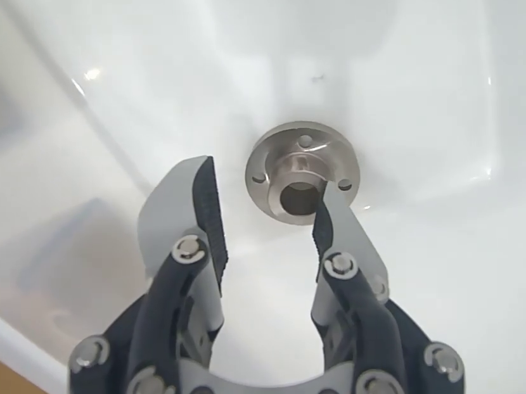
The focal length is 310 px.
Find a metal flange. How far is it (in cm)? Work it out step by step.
Pixel: (301, 163)
Edges: (251, 198), (351, 145)
Size in pixels = √((351 − 251)² + (198 − 145)²) = 113 px
Physical size ≈ 5.2 cm
Distance from the camera = focal length × physical size ÷ size in pixels = 310 × 5.2 ÷ 113 = 14.3 cm
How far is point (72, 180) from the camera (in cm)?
18.0
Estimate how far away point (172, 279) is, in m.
0.082
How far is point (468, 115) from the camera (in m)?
0.128
